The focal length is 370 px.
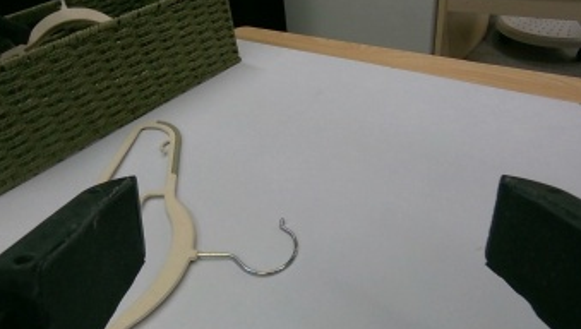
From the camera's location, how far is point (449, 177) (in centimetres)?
31.4

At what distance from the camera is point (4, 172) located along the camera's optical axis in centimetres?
38.3

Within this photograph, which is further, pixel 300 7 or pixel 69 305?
pixel 300 7

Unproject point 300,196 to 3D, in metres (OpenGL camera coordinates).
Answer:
(0.009, -0.027, -0.323)

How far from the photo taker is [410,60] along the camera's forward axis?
1.732 feet

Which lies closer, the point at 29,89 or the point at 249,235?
the point at 249,235

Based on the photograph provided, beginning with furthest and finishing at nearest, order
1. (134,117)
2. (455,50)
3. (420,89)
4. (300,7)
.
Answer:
(300,7)
(455,50)
(134,117)
(420,89)

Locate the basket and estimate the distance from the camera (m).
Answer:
(89, 64), 0.412 m

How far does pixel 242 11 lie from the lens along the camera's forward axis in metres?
1.476

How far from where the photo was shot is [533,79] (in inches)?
17.54

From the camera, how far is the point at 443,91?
420mm

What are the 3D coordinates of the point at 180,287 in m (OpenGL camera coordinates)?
(-0.079, -0.089, -0.266)

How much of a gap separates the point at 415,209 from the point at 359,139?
0.106m

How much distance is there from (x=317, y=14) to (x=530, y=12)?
83.9 cm

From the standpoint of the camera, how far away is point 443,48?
150.6cm

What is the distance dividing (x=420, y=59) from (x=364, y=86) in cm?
13.2

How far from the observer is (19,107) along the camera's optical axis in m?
0.374

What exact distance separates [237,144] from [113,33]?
0.195 m
